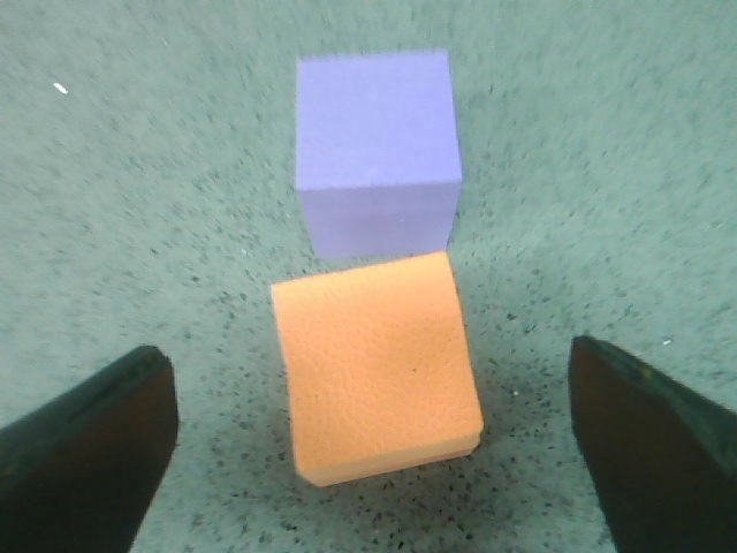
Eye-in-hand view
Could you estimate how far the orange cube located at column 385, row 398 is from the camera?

Along the camera's viewing axis, the orange cube located at column 385, row 398 is 168 millimeters out.

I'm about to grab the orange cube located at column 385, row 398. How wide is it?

Side to side, the width of the orange cube located at column 385, row 398 is about 56 millimeters.

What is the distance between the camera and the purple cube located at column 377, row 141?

The depth of the purple cube located at column 377, row 141 is 209 millimeters.

